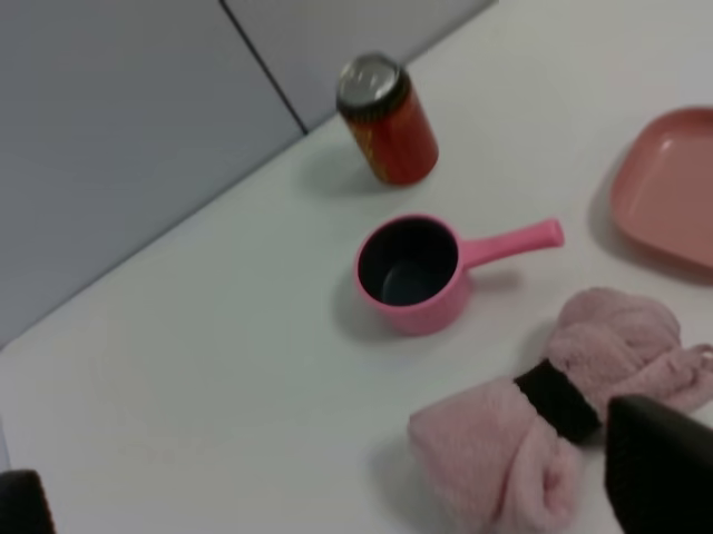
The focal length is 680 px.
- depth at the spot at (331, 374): 22in
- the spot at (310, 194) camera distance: 26in
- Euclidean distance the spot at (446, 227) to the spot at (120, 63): 12in
